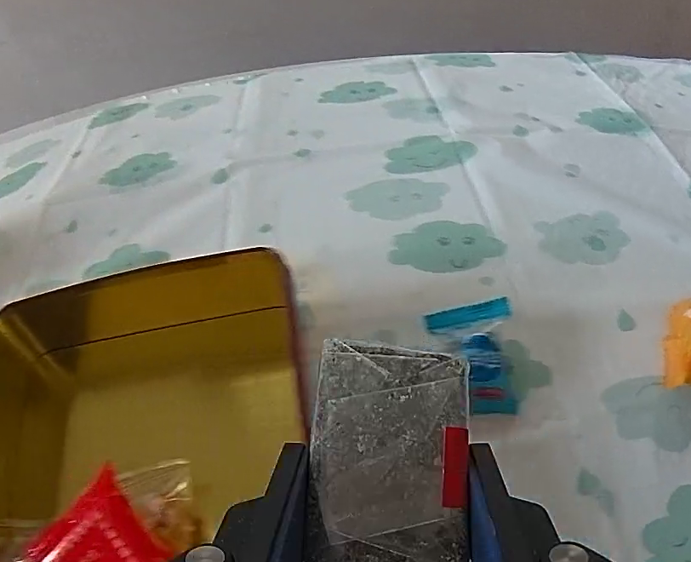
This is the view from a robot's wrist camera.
Looking at this photo, what's the depth of the point at (580, 15), in m? No need to be exact.
about 1.03 m

I'd like the distance from the camera to the point at (559, 242). [m] No need to be exact.
about 0.31 m

Need depth of the point at (246, 17) from the camera. [m] No need to be exact.
about 1.03 m

